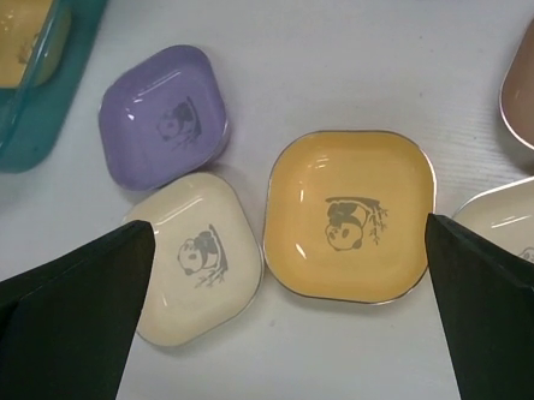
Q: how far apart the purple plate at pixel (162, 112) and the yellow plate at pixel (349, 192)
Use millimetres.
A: 232
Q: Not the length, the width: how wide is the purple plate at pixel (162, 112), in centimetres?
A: 13.4
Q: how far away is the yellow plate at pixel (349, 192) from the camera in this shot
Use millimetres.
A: 429
